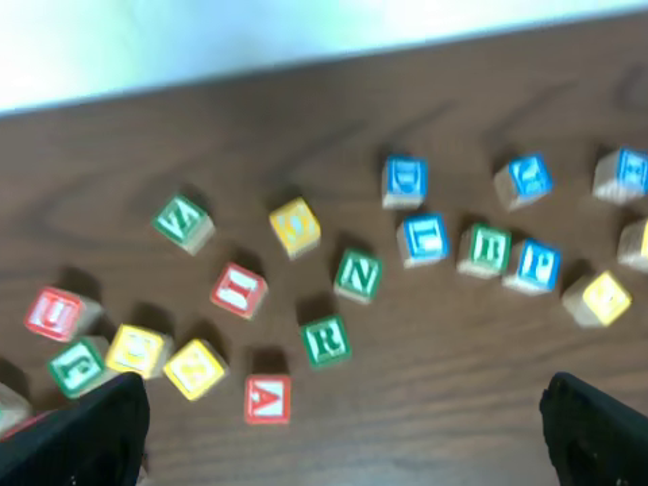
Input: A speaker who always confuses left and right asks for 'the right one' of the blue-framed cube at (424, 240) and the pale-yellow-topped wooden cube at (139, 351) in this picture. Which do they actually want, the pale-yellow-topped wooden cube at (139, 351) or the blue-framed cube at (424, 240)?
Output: the pale-yellow-topped wooden cube
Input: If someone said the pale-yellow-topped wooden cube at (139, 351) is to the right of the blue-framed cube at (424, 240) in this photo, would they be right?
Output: no
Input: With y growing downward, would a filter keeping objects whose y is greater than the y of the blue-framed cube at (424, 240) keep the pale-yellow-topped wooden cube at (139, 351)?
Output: yes
